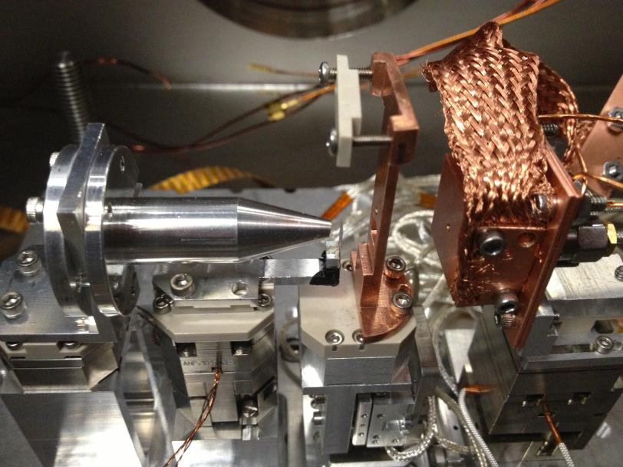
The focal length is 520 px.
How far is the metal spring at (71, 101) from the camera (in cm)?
18.3
